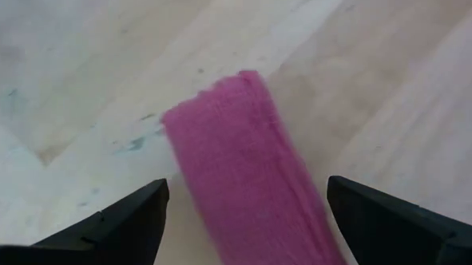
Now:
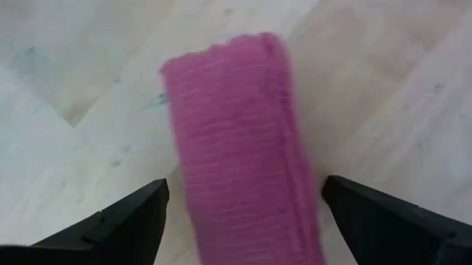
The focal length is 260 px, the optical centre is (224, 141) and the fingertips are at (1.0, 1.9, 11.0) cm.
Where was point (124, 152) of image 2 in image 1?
[94, 192]
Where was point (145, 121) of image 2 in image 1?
[117, 165]
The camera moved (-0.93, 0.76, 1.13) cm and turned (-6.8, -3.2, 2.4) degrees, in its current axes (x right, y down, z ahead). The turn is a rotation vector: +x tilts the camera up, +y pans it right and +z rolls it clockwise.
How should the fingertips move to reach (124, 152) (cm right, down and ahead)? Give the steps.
In image 1: (94, 192)
Lens distortion: small, but there's too little parallax to triangulate reliably
Depth ≈ 12.0 cm
Right of the camera = (x − centre x) × depth ÷ focal length = (124 − 224) × 12.0 ÷ 260 = -4.6 cm
Down from the camera = (y − centre y) × depth ÷ focal length = (152 − 141) × 12.0 ÷ 260 = 0.5 cm
Offset = (right, down, depth) − fingertips = (-4.6, 0.5, 12.0) − (1.0, 1.9, 11.0) = (-5.6, -1.4, 1.0) cm
Is that point where the fingertips would close? no
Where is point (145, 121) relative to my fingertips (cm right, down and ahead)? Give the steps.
In image 1: (117, 165)
Lens distortion: small
With the camera's turn undone = (117, 165) rotated by (6.8, 3.2, -2.4) degrees = (135, 138)
Parallax in y = 138 − 121 = 17 px
Pixels from centre = 138 − 141 = -3 px
Depth = (focal length × move down − pixels from centre × move ahead) ÷ parallax = (260 × 0.76 − (-3) × 1.13) ÷ 17 = (197.6 − (-3.39)) ÷ 17 = 200.99 ÷ 17 = 11.8 cm
Right of the camera = (x − centre x) × depth ÷ focal length = (145 − 224) × 11.8 ÷ 260 = -3.6 cm
Down from the camera = (y − centre y) × depth ÷ focal length = (121 − 141) × 11.8 ÷ 260 = -0.9 cm
Offset = (right, down, depth) − fingertips = (-3.6, -0.9, 11.8) − (1.0, 1.9, 11.0) = (-4.6, -2.8, 0.8) cm
Is that point where the fingertips would close? no
